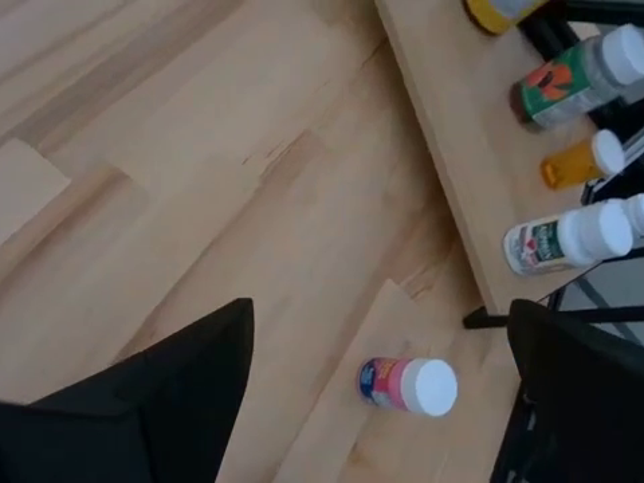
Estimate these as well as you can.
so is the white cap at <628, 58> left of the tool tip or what No.
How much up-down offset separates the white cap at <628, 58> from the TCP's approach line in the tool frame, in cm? Up 8.1 cm.
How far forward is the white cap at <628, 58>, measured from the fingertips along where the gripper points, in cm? 31.3 cm.
